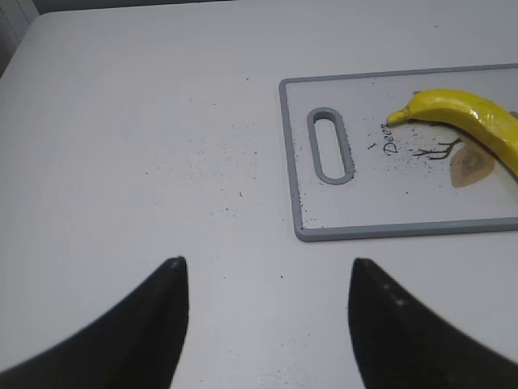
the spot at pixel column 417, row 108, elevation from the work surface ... 2.6 centimeters
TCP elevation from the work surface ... 21.8 centimeters
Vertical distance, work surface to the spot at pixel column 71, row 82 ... 0.0 centimeters
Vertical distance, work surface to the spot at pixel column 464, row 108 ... 3.6 centimeters
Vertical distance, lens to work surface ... 33.4 centimeters
